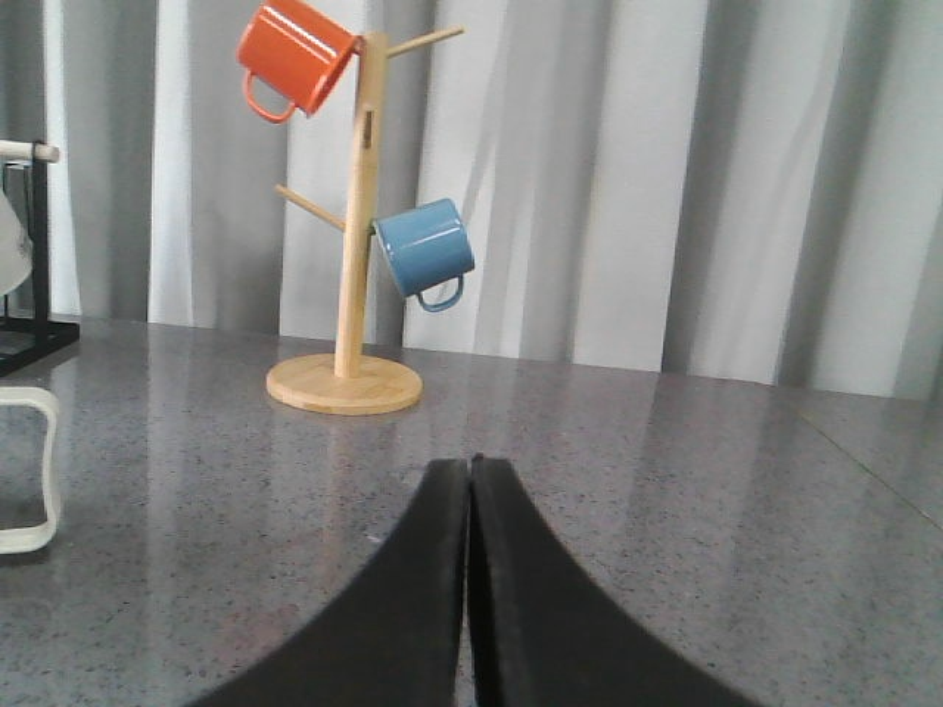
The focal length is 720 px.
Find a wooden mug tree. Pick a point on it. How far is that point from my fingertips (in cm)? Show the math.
Where the fingertips would meet: at (485, 535), depth ~ 11.7 cm
Wooden mug tree: at (345, 382), depth ~ 61.4 cm
Ahead = object depth - fingertip depth = 61.4 - 11.7 = 49.7 cm
Right of the fingertips ~ -10.6 cm
Down from the fingertips ~ 0.7 cm
Straight-line distance = sqrt(ahead**2 + right**2 + down**2) = sqrt(49.7**2 + (-10.6)**2 + 0.7**2) = 50.8 cm
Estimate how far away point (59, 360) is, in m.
0.615
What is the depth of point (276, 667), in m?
0.063
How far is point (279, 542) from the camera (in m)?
0.380
